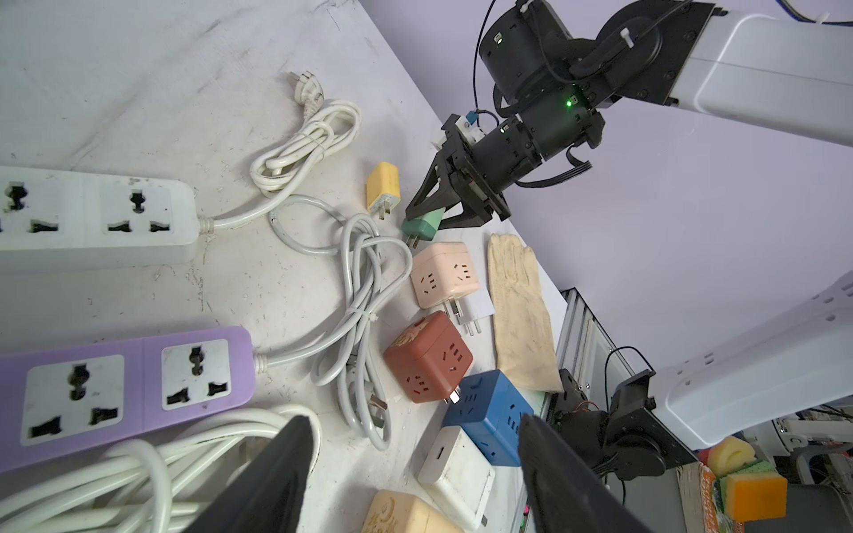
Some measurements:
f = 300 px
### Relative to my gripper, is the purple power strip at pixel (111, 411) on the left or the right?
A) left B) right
A) left

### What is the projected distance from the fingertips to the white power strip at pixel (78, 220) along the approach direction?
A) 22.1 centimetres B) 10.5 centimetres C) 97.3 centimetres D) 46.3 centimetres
B) 10.5 centimetres

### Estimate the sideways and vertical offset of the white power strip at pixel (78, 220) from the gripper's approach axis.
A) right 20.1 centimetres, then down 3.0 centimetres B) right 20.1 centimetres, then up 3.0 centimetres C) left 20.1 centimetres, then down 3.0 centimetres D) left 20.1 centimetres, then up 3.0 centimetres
D) left 20.1 centimetres, then up 3.0 centimetres

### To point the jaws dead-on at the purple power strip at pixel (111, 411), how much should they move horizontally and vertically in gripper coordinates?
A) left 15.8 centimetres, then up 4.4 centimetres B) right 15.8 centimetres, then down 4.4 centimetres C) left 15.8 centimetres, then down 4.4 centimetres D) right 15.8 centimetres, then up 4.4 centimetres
C) left 15.8 centimetres, then down 4.4 centimetres

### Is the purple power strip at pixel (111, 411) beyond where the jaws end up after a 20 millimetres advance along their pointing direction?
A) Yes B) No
A) Yes

